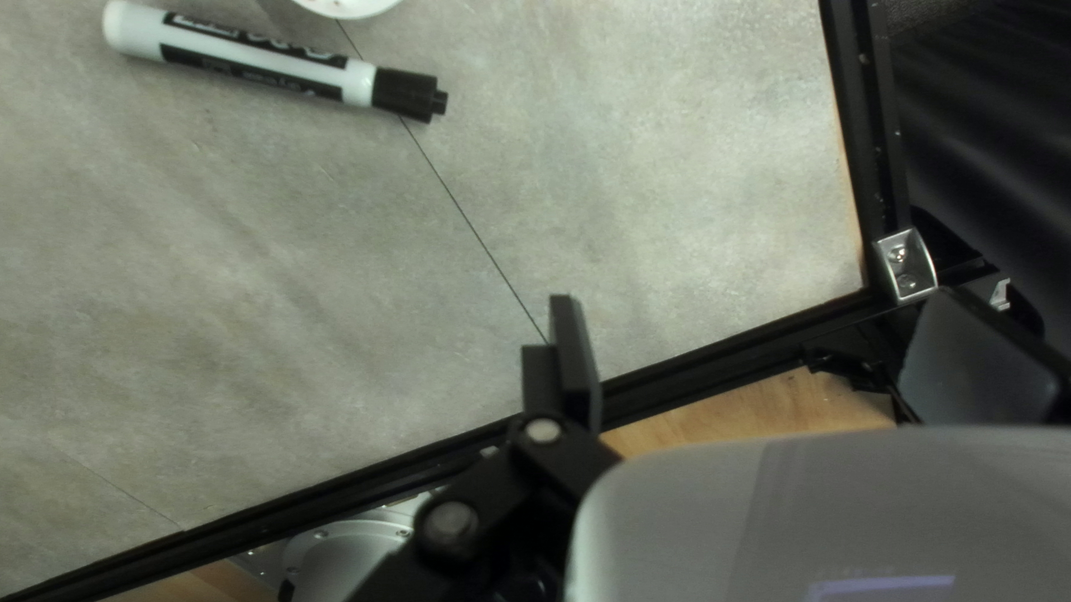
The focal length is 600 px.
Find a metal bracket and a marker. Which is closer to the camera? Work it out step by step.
Metal bracket: pixel (909, 278), depth ≈ 28.4 cm
Marker: pixel (154, 34), depth ≈ 19.9 cm
Comparison: 19.9 < 28.4
Closer: marker
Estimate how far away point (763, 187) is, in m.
0.265
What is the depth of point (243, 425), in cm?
33.5
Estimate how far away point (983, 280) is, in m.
0.287
